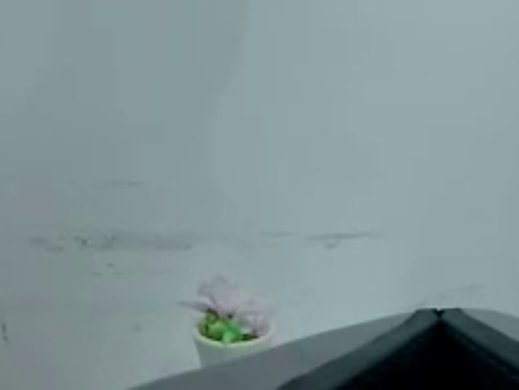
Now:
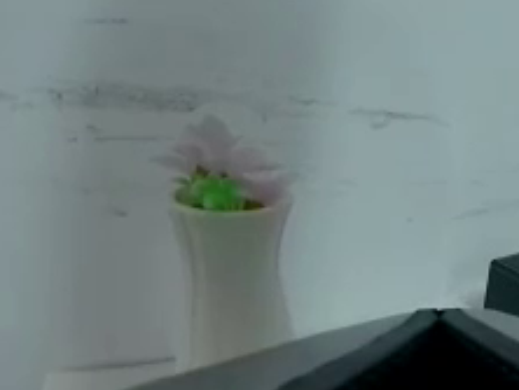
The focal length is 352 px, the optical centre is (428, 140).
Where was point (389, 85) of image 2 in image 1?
[339, 213]
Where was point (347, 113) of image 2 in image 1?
[306, 240]
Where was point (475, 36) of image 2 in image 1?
[409, 162]
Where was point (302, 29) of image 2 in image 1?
[269, 179]
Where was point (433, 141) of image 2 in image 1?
[378, 252]
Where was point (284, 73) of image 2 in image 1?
[257, 215]
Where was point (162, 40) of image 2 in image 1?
[164, 198]
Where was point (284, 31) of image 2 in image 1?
[255, 183]
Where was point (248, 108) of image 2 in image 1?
[231, 244]
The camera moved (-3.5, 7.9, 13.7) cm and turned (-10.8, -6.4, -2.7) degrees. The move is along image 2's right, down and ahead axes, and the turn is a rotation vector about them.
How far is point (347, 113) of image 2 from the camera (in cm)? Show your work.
Same point in image 1: (306, 240)
Lens distortion: too large to triangulate
Depth by eye: about 42.5 cm
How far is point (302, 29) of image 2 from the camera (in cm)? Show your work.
Same point in image 1: (269, 179)
Lens distortion: too large to triangulate
Depth by eye: about 37.8 cm
